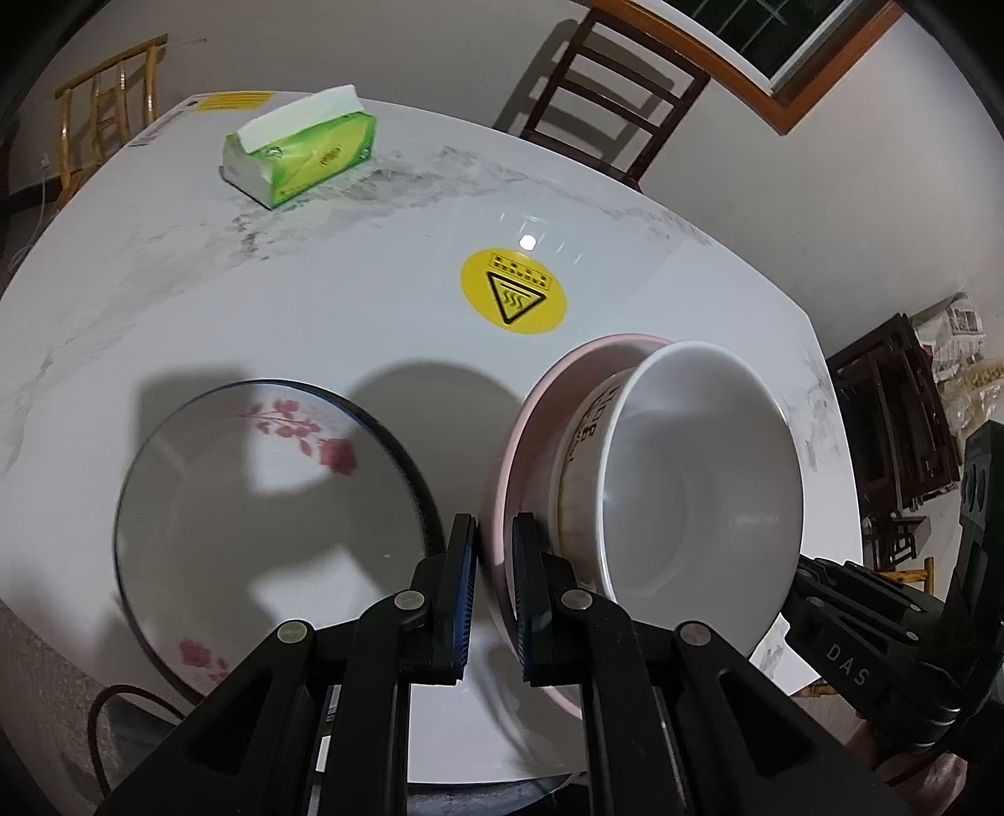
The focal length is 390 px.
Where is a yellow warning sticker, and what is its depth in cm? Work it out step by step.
Pixel: (510, 290)
Edge pixels: (465, 261), (561, 320)
Size in pixels = √((561 - 465)² + (320 - 261)²) = 113 px
Real size ≈ 9.7 cm
Depth = focal length × real size / size in pixels = 390 × 9.7 / 113 = 33.5 cm
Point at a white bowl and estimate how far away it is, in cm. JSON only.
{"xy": [678, 503], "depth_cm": 16.4}
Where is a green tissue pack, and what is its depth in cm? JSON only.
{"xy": [315, 137], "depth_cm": 24.1}
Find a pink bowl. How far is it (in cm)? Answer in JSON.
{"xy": [531, 449], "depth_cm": 13.4}
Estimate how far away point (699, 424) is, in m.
0.15
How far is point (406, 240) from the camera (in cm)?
29.9
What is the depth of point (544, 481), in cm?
11.9
